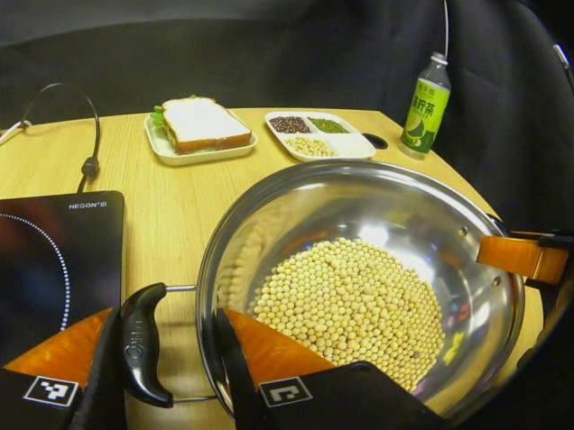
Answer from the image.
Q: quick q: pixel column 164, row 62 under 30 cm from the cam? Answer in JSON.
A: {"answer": false}
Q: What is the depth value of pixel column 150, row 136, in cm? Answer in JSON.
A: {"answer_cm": 34.1}
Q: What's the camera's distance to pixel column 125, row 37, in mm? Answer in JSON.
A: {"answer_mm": 379}
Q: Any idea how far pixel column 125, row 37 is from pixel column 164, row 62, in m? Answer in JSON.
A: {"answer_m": 0.100}
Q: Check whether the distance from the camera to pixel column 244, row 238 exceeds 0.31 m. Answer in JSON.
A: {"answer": false}
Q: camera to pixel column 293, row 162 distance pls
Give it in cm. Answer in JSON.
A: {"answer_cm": 37.1}
